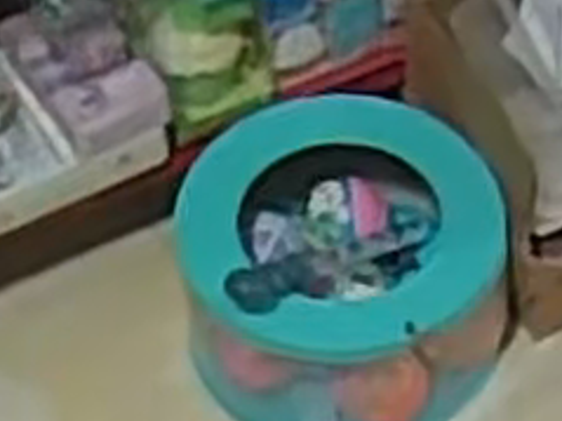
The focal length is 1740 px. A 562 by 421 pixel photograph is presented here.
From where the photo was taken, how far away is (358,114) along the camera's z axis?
1567 mm

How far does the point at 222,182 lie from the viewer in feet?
5.04

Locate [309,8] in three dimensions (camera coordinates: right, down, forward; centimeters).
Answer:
(2.6, -18.4, 158.3)

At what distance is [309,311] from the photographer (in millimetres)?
1442

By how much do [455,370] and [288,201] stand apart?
21.9 centimetres

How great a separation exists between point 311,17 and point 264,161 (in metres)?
0.15

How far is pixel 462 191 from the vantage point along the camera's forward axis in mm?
1566

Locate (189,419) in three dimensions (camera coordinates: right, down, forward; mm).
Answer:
(-81, 185, 1543)

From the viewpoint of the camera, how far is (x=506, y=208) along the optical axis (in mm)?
1546

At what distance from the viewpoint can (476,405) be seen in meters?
1.56

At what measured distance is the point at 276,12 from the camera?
1.58 meters

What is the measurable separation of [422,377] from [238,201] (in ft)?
0.74

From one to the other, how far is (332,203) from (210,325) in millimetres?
173

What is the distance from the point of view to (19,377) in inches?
65.20

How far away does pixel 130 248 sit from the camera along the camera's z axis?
5.595ft

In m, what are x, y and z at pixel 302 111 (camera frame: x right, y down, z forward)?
(0.019, -0.088, 1.555)
